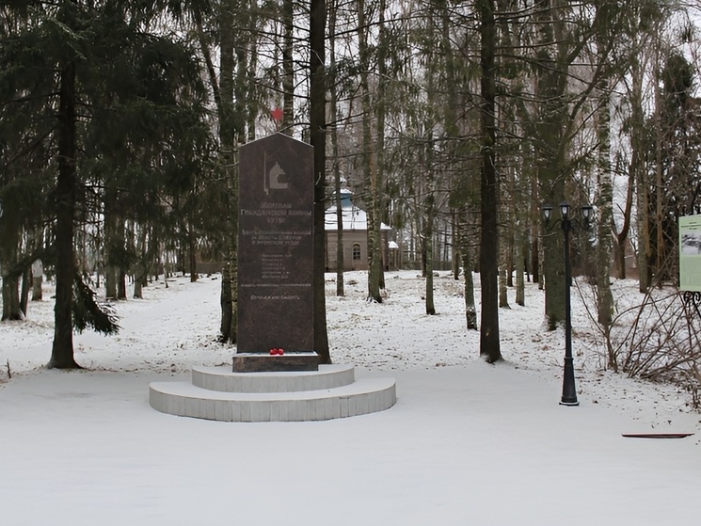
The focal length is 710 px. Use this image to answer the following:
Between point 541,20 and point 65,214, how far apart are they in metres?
9.56

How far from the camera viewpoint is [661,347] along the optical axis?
37.3 feet

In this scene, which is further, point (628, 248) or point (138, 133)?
point (628, 248)

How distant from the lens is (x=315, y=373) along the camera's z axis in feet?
32.9

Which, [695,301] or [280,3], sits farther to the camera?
[280,3]

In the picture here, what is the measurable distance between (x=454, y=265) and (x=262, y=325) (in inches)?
1224

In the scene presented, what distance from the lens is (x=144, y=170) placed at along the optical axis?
1136 centimetres

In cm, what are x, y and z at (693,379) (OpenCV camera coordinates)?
(531, 181, 1093)

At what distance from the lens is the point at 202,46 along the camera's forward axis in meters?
13.1

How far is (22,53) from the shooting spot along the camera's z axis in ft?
37.3

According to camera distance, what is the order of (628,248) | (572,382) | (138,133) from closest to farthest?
(572,382) < (138,133) < (628,248)

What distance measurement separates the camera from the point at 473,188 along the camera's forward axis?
13.7m

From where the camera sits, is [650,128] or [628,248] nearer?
[650,128]

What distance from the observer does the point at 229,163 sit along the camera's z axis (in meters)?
16.0

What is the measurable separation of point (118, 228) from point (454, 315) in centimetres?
1175

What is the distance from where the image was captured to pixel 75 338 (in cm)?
1853

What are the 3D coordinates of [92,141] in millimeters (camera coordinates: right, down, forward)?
(-4402, -2072, 12036)

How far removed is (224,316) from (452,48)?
8550 mm

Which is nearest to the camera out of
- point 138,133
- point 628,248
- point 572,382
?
point 572,382

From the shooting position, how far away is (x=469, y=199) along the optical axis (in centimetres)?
1395

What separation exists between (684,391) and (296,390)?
19.6 ft

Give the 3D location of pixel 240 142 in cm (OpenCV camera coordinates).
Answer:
(-267, -292, 1711)

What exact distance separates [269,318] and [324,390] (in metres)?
1.52
